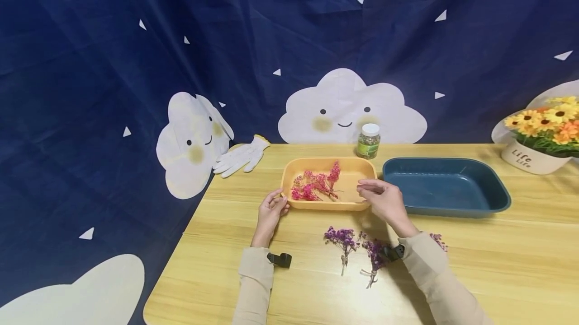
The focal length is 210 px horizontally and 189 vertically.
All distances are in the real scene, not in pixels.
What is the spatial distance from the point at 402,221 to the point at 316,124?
1.415ft

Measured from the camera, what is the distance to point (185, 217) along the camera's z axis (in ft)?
1.96

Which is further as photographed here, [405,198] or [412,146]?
[412,146]

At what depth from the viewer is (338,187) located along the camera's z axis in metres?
0.59

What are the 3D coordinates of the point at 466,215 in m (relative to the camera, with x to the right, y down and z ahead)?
(0.405, 0.139, 0.492)

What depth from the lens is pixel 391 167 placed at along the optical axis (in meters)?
0.60

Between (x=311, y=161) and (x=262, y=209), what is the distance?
231mm

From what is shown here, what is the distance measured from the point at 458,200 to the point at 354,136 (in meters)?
0.34

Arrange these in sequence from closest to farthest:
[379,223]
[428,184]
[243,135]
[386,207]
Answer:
1. [386,207]
2. [379,223]
3. [428,184]
4. [243,135]

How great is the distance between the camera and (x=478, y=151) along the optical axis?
0.61m

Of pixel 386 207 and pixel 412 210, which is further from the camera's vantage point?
pixel 412 210

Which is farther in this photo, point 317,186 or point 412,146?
point 412,146

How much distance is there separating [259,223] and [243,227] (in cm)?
10.7

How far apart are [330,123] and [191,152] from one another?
44.4 cm

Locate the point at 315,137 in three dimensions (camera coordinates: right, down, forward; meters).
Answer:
(0.082, -0.096, 0.742)

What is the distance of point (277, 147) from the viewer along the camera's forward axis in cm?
76.2

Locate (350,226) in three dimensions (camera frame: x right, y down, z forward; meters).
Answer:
(0.140, 0.171, 0.509)

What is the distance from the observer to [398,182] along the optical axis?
592 millimetres

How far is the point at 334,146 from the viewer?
0.73 metres

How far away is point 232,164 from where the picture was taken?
725 mm

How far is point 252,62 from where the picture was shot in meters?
0.58

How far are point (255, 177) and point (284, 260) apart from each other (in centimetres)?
29.8

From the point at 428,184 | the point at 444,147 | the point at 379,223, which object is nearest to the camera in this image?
the point at 379,223
